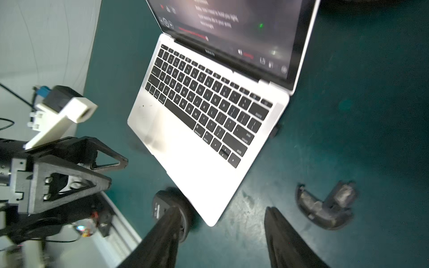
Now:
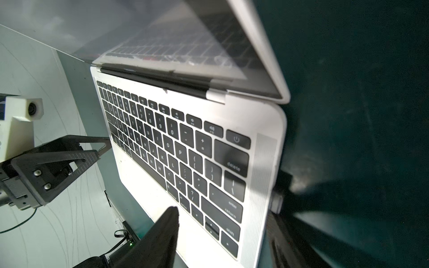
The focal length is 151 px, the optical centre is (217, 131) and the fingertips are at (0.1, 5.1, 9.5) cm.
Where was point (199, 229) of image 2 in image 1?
[213, 154]
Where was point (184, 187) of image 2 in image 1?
[214, 127]
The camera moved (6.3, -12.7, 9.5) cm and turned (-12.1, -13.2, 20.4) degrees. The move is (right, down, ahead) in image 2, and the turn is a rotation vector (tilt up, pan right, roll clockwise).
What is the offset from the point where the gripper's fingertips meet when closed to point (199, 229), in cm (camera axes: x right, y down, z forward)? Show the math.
Same point in image 1: (213, 154)
Lens distortion: small
With the camera's turn undone = (213, 154) rotated by (12.1, 13.2, -20.4) degrees = (250, 116)
Parallax in y = 116 - 229 = -113 px
Pixels from centre = 116 - 131 = -15 px
Depth = (focal length · move down - pixels from centre · move ahead) / parallax = (151 · (-12.7) - (-15) · 9.5) / (-113) = (-1917.7 - (-142.5)) / (-113) = -1775.2 / (-113) = 15.7 cm
Right of the camera ≈ -1.9 cm
Down from the camera ≈ 9.6 cm
From the fingertips = (right, down, depth) - fingertips = (-1.9, 9.6, 15.7) - (0.1, 5.1, 9.5) = (-2.0, 4.5, 6.2) cm
Between the fingers? no
